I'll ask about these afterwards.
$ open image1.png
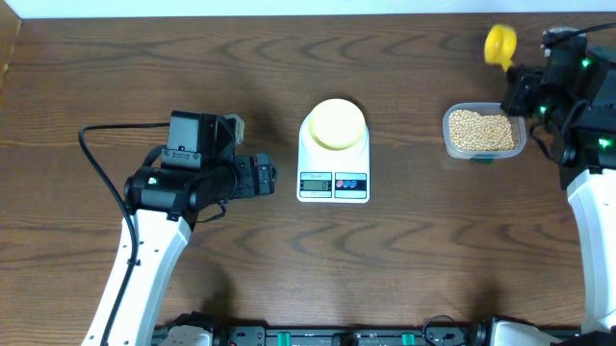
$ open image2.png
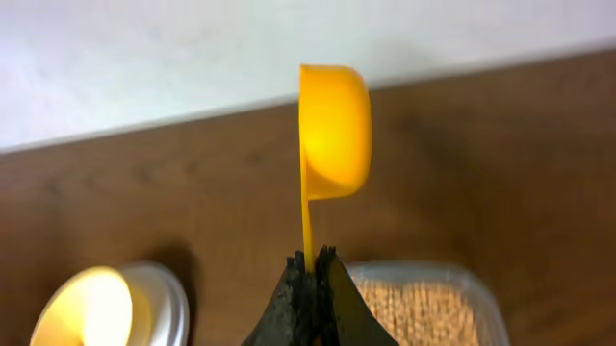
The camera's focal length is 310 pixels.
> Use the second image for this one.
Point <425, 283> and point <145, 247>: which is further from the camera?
Point <145, 247> lies farther out.
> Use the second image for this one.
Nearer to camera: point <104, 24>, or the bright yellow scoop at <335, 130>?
The bright yellow scoop at <335, 130> is nearer the lens.
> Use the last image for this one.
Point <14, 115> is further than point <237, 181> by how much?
3.6 in, approximately.
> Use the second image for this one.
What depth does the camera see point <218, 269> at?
It's roughly 15.6 in from the lens.
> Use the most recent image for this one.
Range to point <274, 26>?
I'd estimate 15.7 in.
